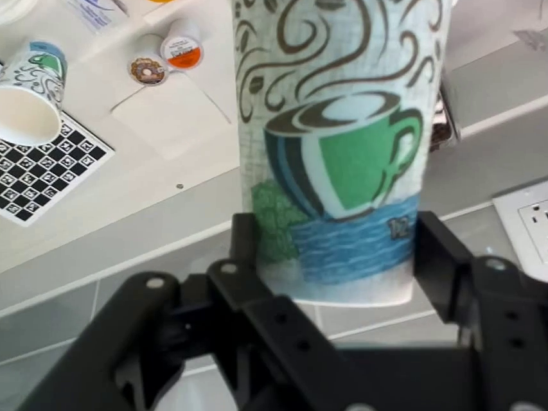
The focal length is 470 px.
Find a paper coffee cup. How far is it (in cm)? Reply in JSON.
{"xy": [341, 12], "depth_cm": 12.5}
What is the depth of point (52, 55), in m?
0.575
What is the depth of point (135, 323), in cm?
10.1
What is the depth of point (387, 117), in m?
0.133
